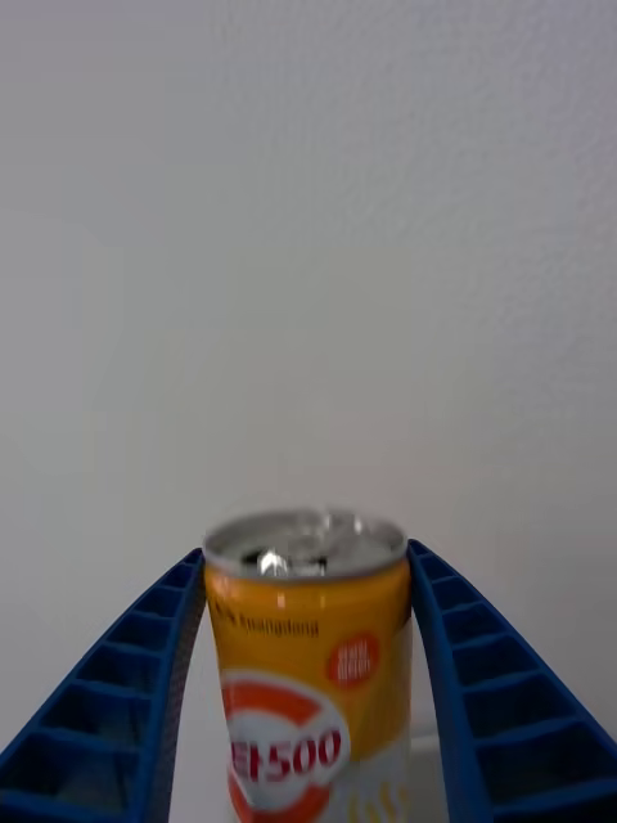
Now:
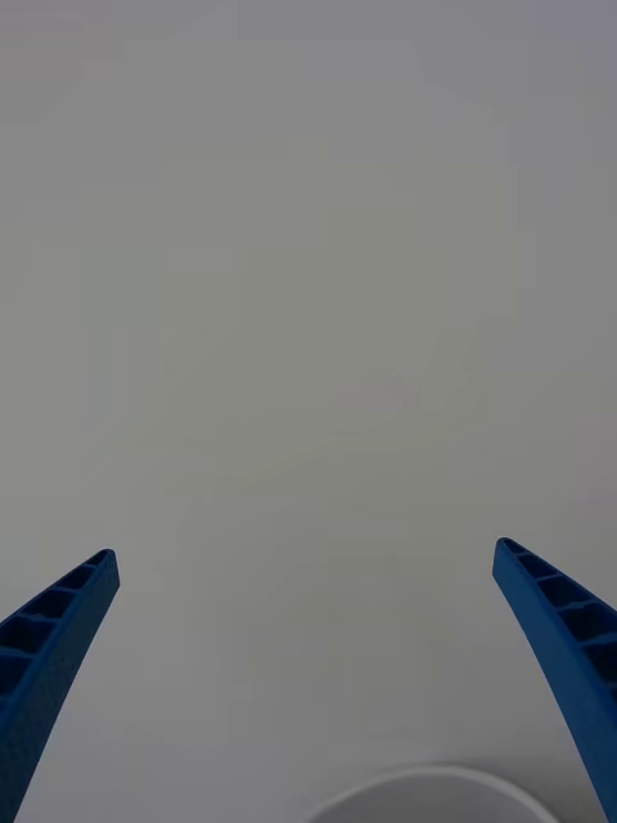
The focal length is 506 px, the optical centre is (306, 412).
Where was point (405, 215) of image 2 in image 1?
out of view
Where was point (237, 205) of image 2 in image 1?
out of view
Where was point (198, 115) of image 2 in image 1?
out of view
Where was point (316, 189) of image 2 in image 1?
out of view
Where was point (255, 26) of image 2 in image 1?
out of view
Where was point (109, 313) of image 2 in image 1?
out of view
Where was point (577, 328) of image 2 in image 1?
out of view
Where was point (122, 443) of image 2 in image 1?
out of view
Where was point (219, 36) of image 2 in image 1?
out of view
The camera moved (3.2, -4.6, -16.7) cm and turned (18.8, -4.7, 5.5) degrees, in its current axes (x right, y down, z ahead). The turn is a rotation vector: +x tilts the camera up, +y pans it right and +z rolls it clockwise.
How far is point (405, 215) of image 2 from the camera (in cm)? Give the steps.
In image 1: out of view, so can't triangulate
Depth by eye ≈ 30.9 cm
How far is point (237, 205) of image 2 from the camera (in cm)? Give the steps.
In image 1: out of view, so can't triangulate
Depth by eye ≈ 34.3 cm
